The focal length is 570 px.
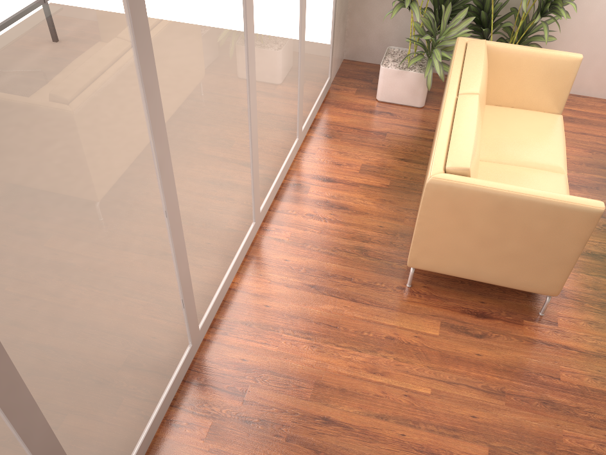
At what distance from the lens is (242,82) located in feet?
9.66

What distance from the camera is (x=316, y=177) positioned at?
423 centimetres

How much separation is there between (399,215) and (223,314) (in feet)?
4.75

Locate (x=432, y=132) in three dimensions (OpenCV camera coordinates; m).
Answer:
(1.06, -0.77, 4.74)

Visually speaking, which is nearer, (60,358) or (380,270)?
(60,358)

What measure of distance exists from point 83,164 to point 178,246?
2.73 feet

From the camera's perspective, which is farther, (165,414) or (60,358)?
(165,414)

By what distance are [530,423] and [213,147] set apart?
2049 millimetres

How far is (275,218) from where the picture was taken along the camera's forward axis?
12.7 feet

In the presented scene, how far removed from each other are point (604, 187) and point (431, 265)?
1.87 meters

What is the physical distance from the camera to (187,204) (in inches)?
99.3

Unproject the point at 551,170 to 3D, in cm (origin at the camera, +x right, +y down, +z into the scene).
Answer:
(159, -36, 368)

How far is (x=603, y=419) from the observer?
9.06 ft

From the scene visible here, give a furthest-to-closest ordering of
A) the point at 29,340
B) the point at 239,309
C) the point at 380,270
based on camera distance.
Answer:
the point at 380,270 → the point at 239,309 → the point at 29,340

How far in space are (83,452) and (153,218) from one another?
0.90 meters

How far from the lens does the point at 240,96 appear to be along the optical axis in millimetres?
2943

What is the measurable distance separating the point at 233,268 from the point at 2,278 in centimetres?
195

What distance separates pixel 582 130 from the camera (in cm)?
484

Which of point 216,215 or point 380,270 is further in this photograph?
point 380,270

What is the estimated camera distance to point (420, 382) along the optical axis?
9.50 ft

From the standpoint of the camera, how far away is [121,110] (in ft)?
6.10

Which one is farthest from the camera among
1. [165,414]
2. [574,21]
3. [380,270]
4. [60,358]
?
[574,21]

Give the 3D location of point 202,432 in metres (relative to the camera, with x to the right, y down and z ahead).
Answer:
(-0.49, 0.98, 2.64)
